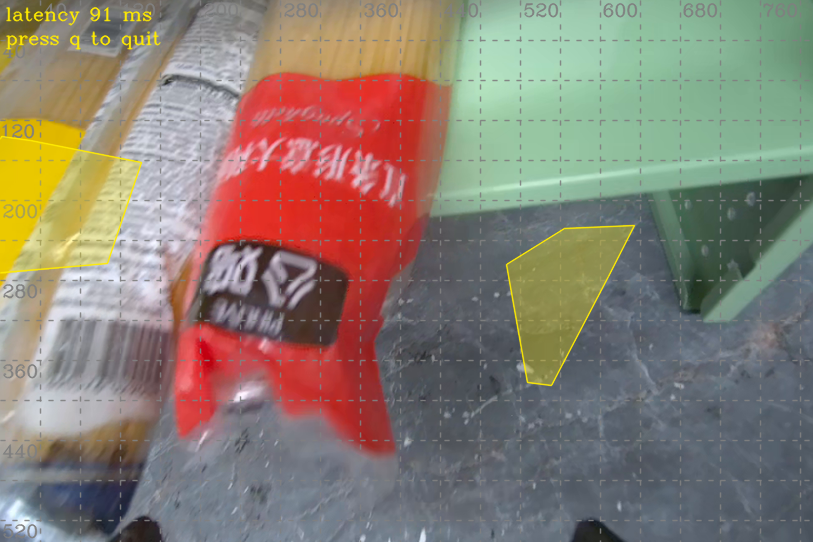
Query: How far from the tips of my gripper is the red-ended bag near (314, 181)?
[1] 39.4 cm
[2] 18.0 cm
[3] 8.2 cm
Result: 3
